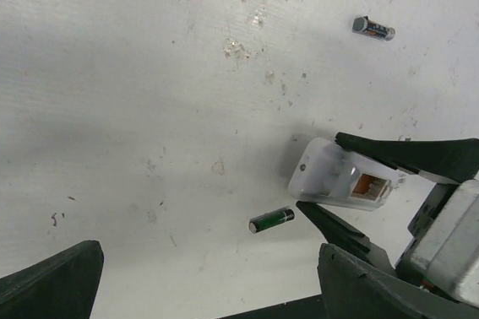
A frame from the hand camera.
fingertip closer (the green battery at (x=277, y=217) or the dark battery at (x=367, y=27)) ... The green battery.
